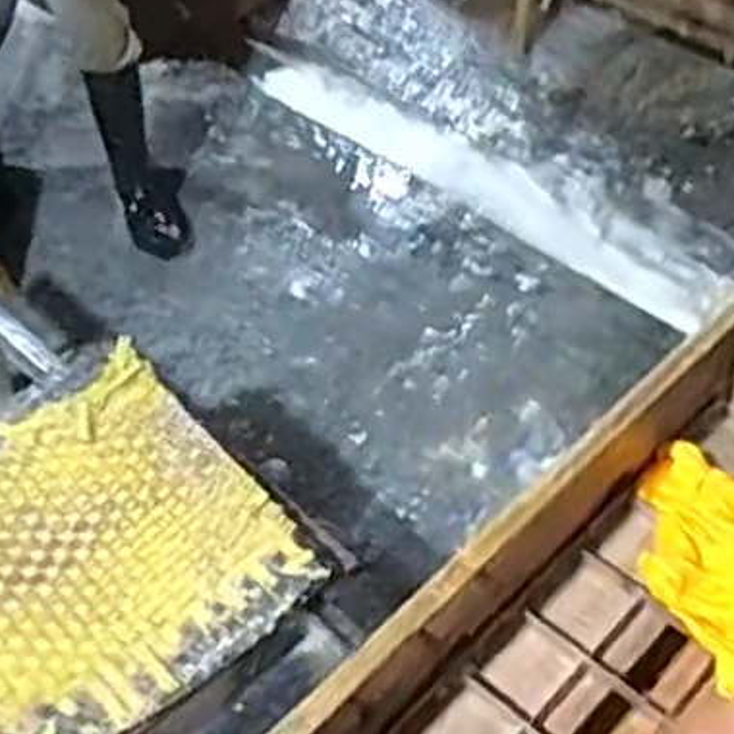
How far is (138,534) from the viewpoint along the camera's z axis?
137.0 cm

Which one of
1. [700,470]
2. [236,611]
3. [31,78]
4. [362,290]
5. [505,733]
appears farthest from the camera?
[31,78]

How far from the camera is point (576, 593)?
68.8 cm

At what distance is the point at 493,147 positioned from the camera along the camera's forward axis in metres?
2.621

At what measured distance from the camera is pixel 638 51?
2774mm

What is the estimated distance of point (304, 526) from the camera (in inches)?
53.52

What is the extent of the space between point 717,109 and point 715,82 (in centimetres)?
8.1

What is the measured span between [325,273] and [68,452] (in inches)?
40.56

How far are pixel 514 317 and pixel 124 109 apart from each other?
35.60 inches

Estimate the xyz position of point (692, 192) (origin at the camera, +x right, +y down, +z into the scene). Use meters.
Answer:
(0.723, -0.389, 2.551)

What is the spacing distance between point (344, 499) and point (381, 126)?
106.7cm

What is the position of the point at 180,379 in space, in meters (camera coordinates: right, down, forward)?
(-0.358, 0.024, 2.179)

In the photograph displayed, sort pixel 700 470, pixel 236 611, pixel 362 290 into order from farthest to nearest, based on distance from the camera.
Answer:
pixel 362 290, pixel 236 611, pixel 700 470

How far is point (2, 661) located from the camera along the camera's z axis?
4.059 feet

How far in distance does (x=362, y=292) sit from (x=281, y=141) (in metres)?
0.448

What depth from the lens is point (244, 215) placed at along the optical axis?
2433 millimetres

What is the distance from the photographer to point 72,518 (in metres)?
1.391

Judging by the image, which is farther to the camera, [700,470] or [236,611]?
[236,611]

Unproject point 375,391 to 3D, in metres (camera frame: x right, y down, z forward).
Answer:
(0.016, 0.046, 2.205)

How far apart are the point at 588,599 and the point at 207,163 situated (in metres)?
1.978

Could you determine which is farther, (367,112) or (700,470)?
(367,112)

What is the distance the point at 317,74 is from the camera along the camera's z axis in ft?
9.296

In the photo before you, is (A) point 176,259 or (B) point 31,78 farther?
(B) point 31,78
